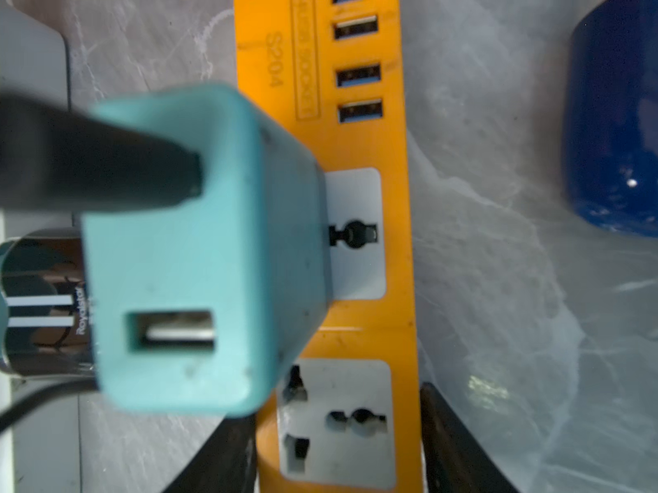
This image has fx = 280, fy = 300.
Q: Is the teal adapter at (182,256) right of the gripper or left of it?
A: I'm going with left.
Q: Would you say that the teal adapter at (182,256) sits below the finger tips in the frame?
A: No.
